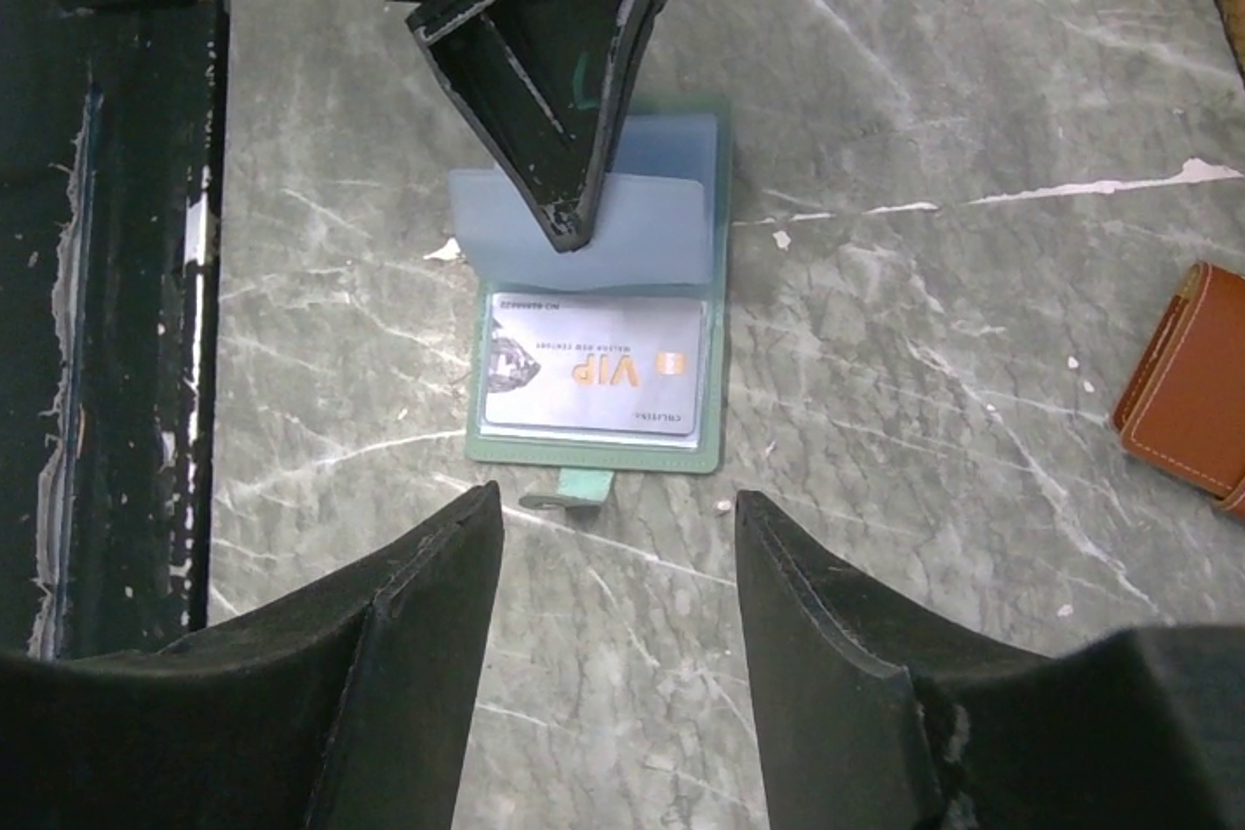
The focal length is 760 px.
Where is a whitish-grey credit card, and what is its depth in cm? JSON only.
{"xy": [594, 355], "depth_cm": 31.2}
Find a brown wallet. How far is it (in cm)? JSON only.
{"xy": [1240, 409], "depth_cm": 26.2}
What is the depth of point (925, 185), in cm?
30.6
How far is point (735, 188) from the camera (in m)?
0.317
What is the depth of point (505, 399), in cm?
31.7
